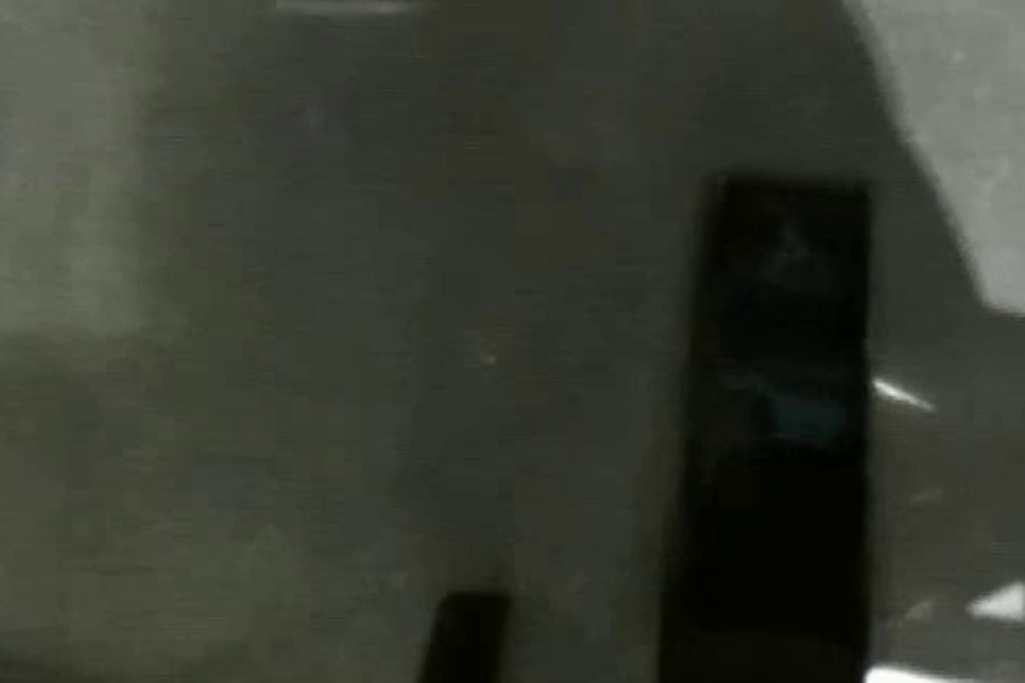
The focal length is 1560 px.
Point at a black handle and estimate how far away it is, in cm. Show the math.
Location: (768, 558)
Edge pixels: (663, 579), (869, 588)
Apparent span = √((869 − 663)² + (588 − 579)²) = 206 px
Real span ≈ 2.1 cm
Distance from the camera = focal length × real span ÷ apparent span = 1560 × 2.1 ÷ 206 = 15.9 cm
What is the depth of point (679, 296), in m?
0.153
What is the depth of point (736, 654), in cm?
15.6
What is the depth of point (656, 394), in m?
0.155
